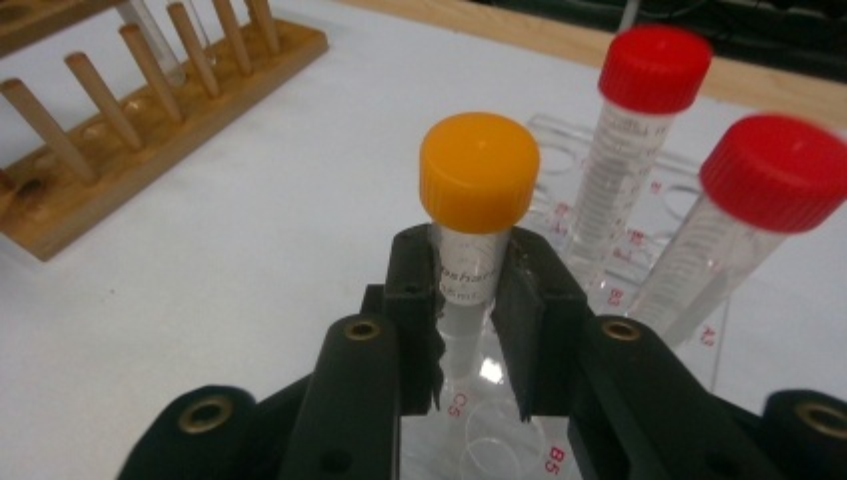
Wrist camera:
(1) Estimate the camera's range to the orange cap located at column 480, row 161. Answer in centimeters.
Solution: 5.9 cm
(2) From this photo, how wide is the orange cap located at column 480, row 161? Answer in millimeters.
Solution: 16 mm
